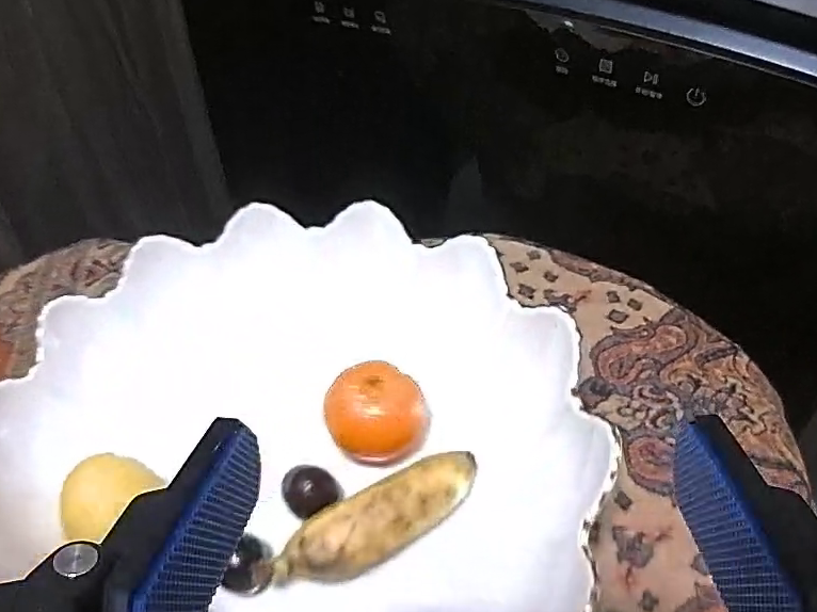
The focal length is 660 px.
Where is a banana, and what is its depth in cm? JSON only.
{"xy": [382, 518], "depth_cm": 25.2}
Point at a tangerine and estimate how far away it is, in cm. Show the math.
Pixel: (377, 412)
Opposite edges: (330, 432), (423, 392)
Size in pixels = √((423 − 330)² + (432 − 392)²) = 101 px
Actual size ≈ 4.6 cm
Distance = focal length × actual size ÷ size in pixels = 660 × 4.6 ÷ 101 = 30.1 cm
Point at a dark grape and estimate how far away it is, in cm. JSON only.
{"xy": [309, 489], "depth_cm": 26.4}
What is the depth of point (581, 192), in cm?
43.8
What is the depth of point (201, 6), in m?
0.519
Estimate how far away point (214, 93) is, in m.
0.583
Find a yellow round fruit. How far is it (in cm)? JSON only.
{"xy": [105, 495], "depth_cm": 22.8}
